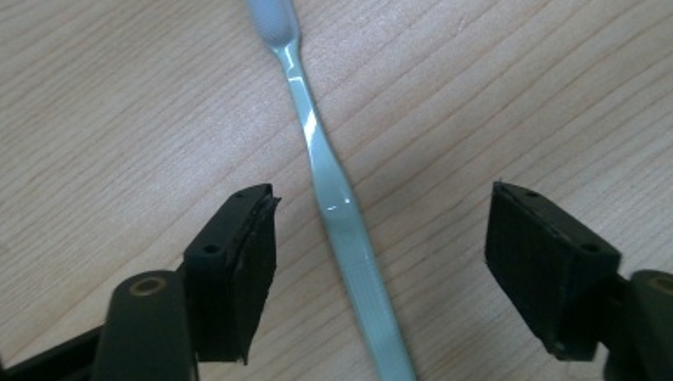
- camera-to-pale toothbrush @ (x=339, y=215) distance: 13 cm.
- point (x=672, y=301) distance to camera: 6 cm.
- viewer distance to point (x=408, y=266): 13 cm.
- depth reading for point (x=488, y=4): 12 cm.
